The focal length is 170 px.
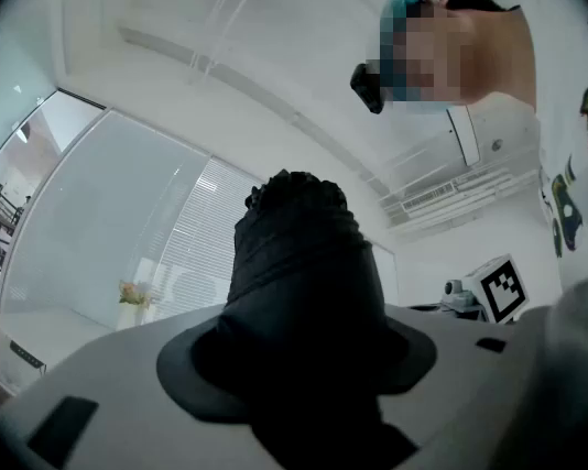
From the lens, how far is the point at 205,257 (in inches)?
43.43

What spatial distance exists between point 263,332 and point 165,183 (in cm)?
138.9

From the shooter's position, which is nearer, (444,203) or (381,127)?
(381,127)

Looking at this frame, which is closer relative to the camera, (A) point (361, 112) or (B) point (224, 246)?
(B) point (224, 246)

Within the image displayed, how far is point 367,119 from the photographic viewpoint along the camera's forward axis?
5.622 ft

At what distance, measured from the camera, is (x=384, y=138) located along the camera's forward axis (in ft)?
6.31

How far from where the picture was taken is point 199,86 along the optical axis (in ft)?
4.30

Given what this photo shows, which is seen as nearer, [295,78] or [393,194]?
[295,78]

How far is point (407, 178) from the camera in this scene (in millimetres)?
2542

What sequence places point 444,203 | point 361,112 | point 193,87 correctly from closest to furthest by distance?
1. point 193,87
2. point 361,112
3. point 444,203

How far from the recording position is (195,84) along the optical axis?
1.28 meters

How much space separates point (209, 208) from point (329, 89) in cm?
176.8

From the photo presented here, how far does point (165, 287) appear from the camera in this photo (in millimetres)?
895

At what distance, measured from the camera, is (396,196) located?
2.96m

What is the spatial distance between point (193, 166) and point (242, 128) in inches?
29.70

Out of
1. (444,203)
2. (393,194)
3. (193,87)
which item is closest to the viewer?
(193,87)

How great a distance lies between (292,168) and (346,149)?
1.00 metres

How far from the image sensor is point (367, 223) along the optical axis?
8.560 feet

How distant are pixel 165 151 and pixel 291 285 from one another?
5.152 feet

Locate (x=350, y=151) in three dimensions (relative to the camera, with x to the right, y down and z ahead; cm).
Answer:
(84.7, -125.4, 223.0)

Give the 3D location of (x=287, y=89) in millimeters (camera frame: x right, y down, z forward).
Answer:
(-84, -1653, 1505)

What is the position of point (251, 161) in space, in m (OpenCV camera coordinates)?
(-0.425, -0.728, 1.531)

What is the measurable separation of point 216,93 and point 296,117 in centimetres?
102.8
